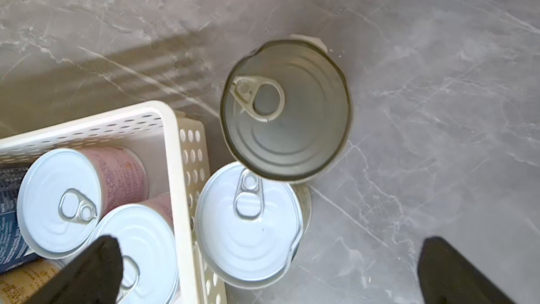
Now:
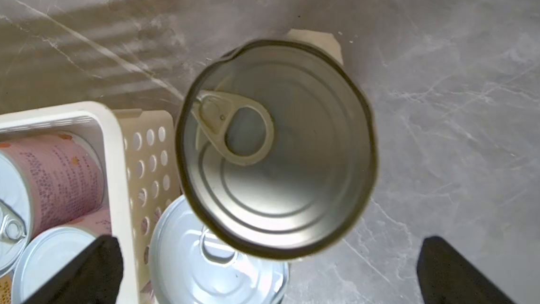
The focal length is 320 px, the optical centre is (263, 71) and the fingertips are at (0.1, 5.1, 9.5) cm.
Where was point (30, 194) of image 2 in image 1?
[100, 183]
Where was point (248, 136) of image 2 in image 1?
[268, 102]
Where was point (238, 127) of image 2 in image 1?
[261, 98]
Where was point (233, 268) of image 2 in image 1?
[260, 223]
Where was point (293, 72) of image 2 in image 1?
[295, 59]
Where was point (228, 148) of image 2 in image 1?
[256, 111]
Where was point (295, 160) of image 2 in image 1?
[300, 115]
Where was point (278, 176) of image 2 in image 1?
[289, 126]
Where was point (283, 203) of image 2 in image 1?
[292, 144]
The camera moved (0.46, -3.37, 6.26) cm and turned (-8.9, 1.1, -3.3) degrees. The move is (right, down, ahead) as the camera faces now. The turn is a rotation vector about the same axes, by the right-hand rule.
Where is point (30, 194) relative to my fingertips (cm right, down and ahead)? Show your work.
Same point in image 1: (100, 183)
Lens distortion: small
Corrected for the turn = (100, 183) rotated by (8.9, -1.1, 3.3) degrees = (94, 121)
Disparity in y = 121 - 194 = -73 px
Pixels from centre = 121 - 71 = 50 px
Depth = (focal length × move down - pixels from centre × move ahead) / disparity = (320 × (-3.37) - 50 × 6.26) / (-73) = (-1078.4 - 313) / (-73) = -1391.4 / (-73) = 19.1 cm
Right of the camera ≈ -14.1 cm
Down from the camera ≈ 6.8 cm
Offset = (right, down, depth) - fingertips = (-14.1, 6.8, 19.1) - (0.1, 5.1, 9.5) = (-14.2, 1.7, 9.6) cm
Would the fingertips close on that exact spot? no
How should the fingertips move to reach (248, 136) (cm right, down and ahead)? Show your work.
Same point in image 1: (268, 102)
Lens distortion: small
Corrected for the turn = (268, 102) rotated by (8.9, -1.1, 3.3) degrees = (261, 52)
Disparity in y = 52 - 136 = -84 px
Pixels from centre = 52 - 71 = -19 px
Depth = (focal length × move down - pixels from centre × move ahead) / disparity = (320 × (-3.37) - (-19) × 6.26) / (-84) = (-1078.4 - (-118.94)) / (-84) = -959.46 / (-84) = 11.4 cm
Right of the camera = (x - centre x) × depth / focal length = (248 - 263) × 11.4 / 320 = -0.5 cm
Down from the camera = (y - centre y) × depth / focal length = (136 - 71) × 11.4 / 320 = 2.3 cm
Offset = (right, down, depth) - fingertips = (-0.5, 2.3, 11.4) - (0.1, 5.1, 9.5) = (-0.6, -2.8, 1.9) cm
Would the fingertips close on that exact spot? no
